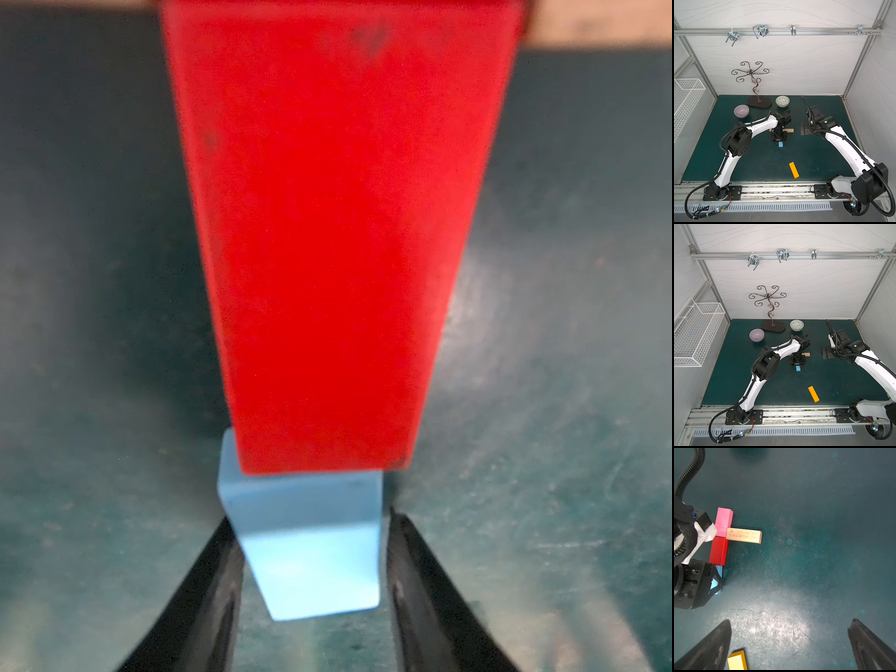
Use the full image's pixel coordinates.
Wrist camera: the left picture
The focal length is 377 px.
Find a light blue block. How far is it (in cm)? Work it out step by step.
Location: (306, 547)
Opposite edges: (232, 524), (382, 529)
Span in pixels = sqrt((382 - 232)^2 + (529 - 524)^2) = 150 px
Real span: about 3.1 cm
Depth = focal length * real span / span in pixels = 377 * 3.1 / 150 = 7.8 cm
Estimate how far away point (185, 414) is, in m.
0.07
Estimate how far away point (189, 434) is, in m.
0.07
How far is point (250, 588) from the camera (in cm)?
11.3
